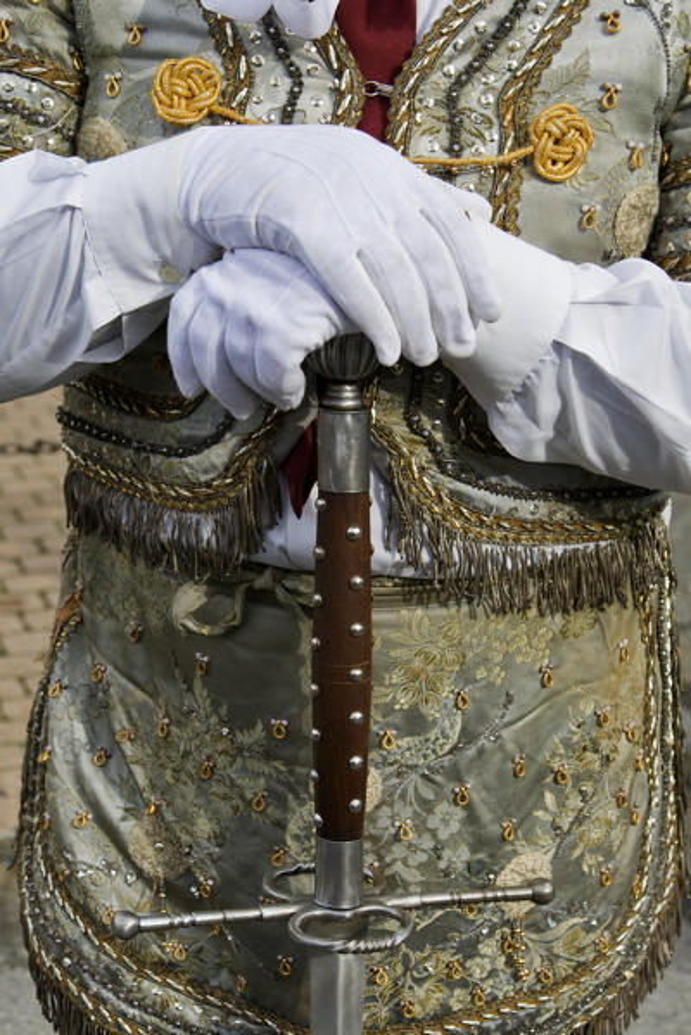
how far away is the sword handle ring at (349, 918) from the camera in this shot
1.49 metres or so.
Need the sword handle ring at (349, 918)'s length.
It comes to about 0.07 metres.
